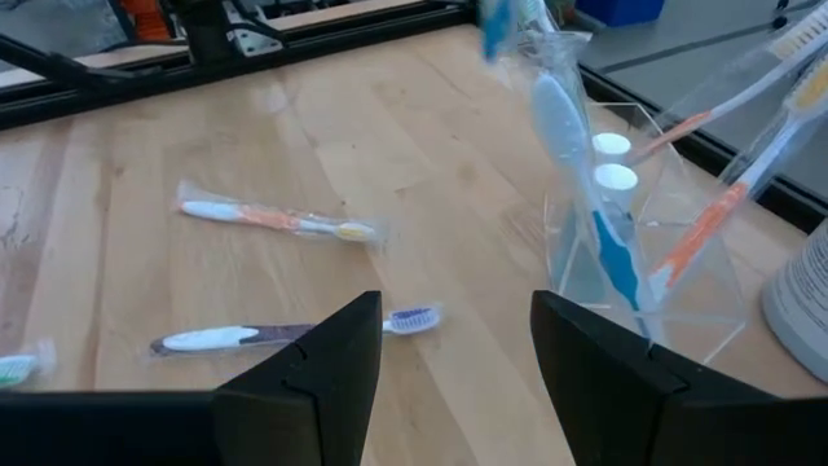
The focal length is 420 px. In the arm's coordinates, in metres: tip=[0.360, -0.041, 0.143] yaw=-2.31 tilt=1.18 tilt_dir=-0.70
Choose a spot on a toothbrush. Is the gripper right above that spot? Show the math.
Toothbrush: pixel (806, 102)
Going straight down, the gripper lands: below the picture
Offset right in the picture: about 0.158 m
Offset up in the picture: about 0.103 m
Picture right, in the arm's axes = (cos(yaw), sin(yaw)) = (cos(-2.31), sin(-2.31)) = (-0.674, -0.739)
Picture up, in the arm's axes = (-sin(yaw), cos(yaw)) = (0.739, -0.674)
Move = offset right * picture right + offset up * picture up = 0.158 * (-0.674, -0.739) + 0.103 * (0.739, -0.674) = (-0.030, -0.186) m
Goal = tip + move = (0.360, -0.041) + (-0.030, -0.186) = (0.330, -0.227) m
Length of the move = sqrt((-0.030)^2 + (-0.186)^2) = 0.188 m
Lined up (within 0.02 m)? 0.188 >= 0.02, so no
